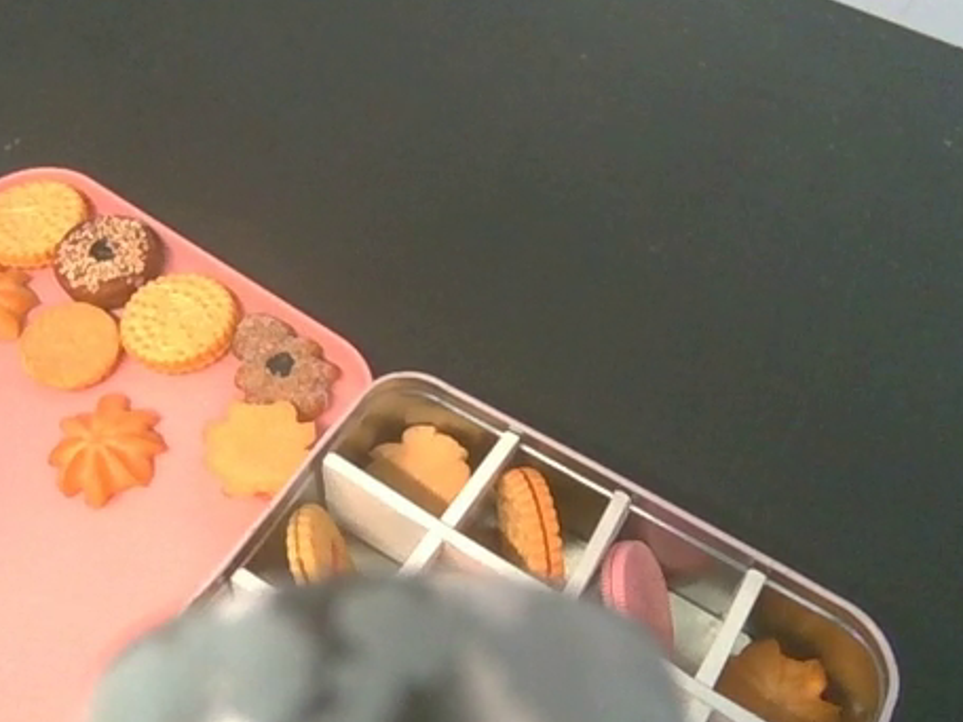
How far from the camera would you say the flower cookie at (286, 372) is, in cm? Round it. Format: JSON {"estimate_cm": 36}
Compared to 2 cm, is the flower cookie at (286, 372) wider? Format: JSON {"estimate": true}
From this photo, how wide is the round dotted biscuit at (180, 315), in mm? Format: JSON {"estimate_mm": 47}
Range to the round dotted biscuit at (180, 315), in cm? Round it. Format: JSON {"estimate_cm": 38}
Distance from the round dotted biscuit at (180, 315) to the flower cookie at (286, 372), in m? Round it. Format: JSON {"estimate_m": 0.05}
